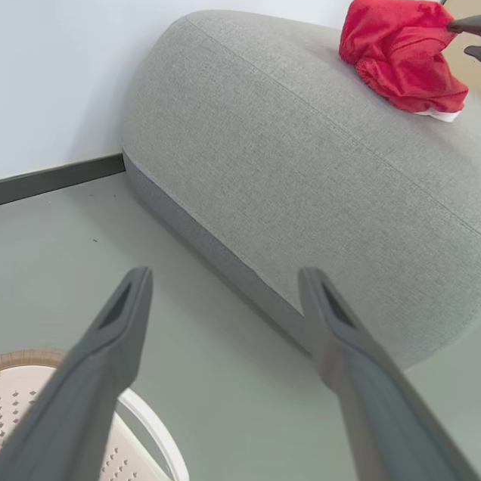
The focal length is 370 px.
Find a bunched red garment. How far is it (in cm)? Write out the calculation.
Pixel: (399, 48)
Edge pixels: (394, 107), (418, 0)
Size in pixels = √((418 - 394)² + (107 - 0)²) = 110 px
Physical size ≈ 12.8 cm
Distance = focal length · physical size / size in pixels = 370 · 12.8 / 110 = 43.1 cm
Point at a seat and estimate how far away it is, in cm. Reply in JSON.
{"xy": [316, 169], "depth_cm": 42.2}
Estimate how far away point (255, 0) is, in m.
0.65
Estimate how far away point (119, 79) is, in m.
0.57
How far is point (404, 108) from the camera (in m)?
0.45
